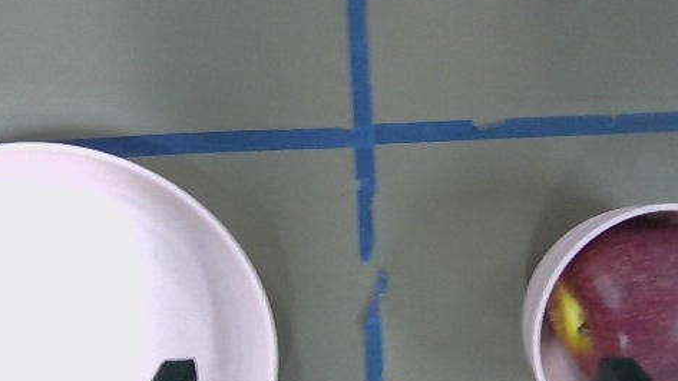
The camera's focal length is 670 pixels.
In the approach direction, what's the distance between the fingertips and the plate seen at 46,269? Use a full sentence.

The forward offset of the plate from the gripper's fingertips along the tool axis is 0.152 m.

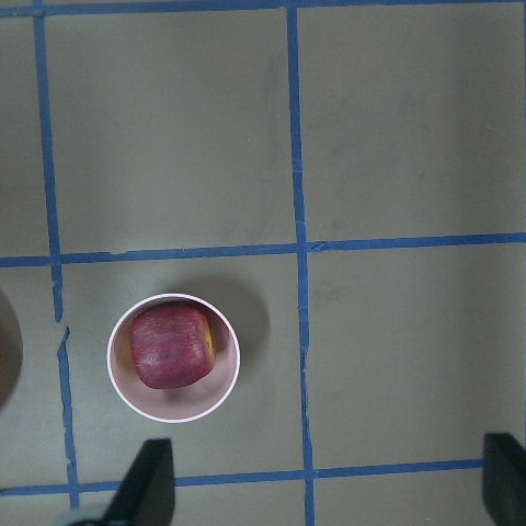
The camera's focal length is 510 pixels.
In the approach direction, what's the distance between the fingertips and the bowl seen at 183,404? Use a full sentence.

The forward offset of the bowl seen at 183,404 from the gripper's fingertips along the tool axis is 0.313 m.

